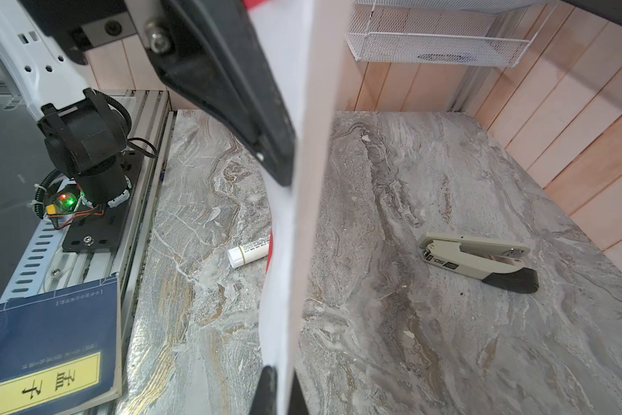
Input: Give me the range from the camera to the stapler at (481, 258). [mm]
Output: 396 mm
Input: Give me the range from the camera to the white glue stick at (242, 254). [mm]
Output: 376 mm
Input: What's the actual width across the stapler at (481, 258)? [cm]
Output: 5.5 cm
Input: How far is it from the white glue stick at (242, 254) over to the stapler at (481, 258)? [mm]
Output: 330 mm
